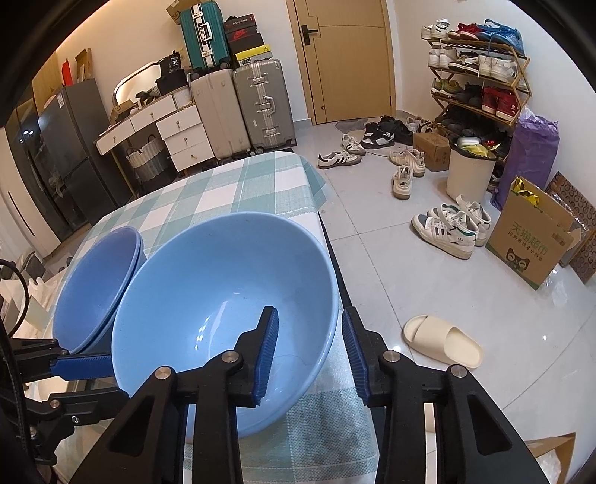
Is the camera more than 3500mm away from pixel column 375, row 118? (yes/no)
no
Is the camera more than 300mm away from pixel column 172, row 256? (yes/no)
no
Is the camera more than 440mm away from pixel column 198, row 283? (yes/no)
no
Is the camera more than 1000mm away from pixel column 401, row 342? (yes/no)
no
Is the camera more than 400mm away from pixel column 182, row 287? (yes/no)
no
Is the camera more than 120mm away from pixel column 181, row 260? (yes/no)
yes
